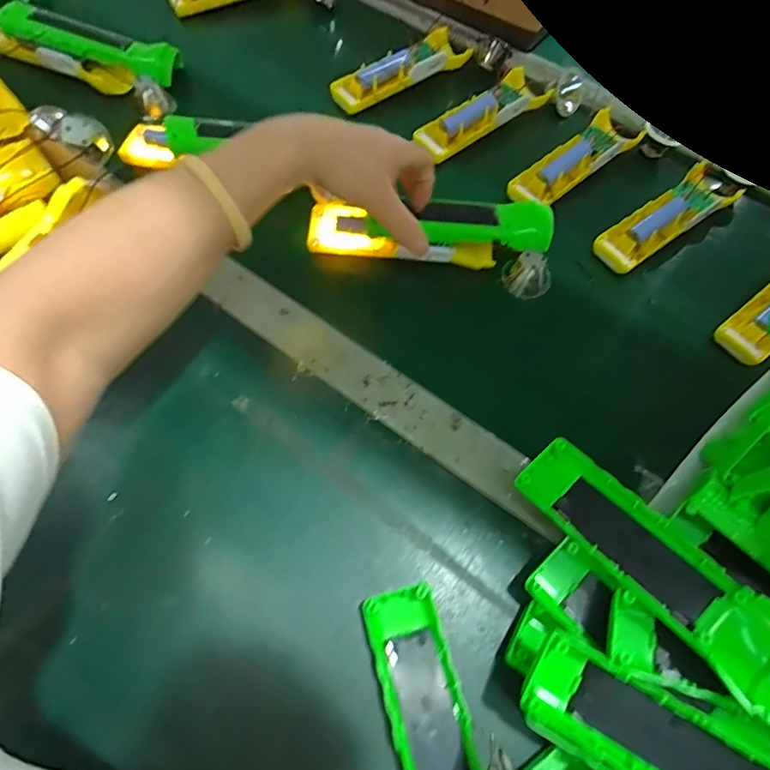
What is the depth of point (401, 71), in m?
0.527
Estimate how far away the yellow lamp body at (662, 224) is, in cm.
47.3
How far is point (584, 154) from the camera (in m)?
0.484
